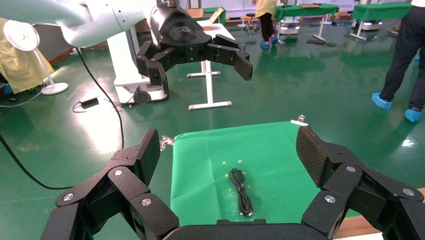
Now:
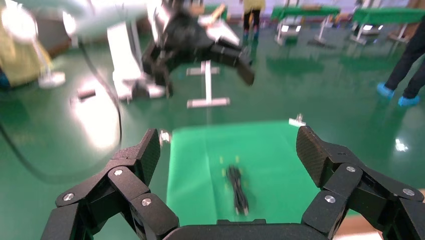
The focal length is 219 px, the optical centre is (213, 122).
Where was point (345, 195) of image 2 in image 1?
on the gripper
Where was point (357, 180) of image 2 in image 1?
on the gripper
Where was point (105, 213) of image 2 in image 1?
on the gripper
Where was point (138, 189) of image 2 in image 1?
on the gripper
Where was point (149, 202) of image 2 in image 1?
on the gripper
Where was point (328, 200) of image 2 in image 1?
on the gripper
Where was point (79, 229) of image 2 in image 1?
on the gripper
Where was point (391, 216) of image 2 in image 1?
on the gripper
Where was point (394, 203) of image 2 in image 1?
on the gripper
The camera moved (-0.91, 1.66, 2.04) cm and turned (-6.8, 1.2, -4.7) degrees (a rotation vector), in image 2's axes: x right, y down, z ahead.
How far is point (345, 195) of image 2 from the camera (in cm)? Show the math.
Match in image 1: it moves with the camera, so can't triangulate
Depth by eye ≈ 8.2 cm
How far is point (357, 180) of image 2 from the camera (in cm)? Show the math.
Match in image 1: it moves with the camera, so can't triangulate
Depth by eye ≈ 9.1 cm
